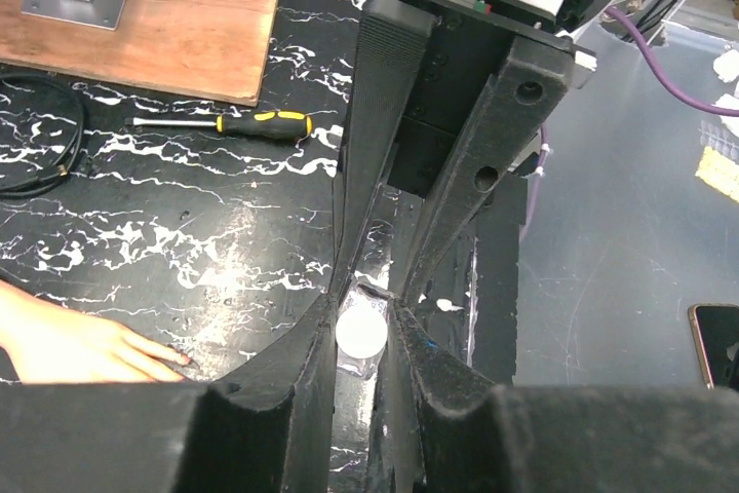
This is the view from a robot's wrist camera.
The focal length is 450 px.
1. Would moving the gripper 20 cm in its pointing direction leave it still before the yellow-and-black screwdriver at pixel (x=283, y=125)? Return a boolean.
True
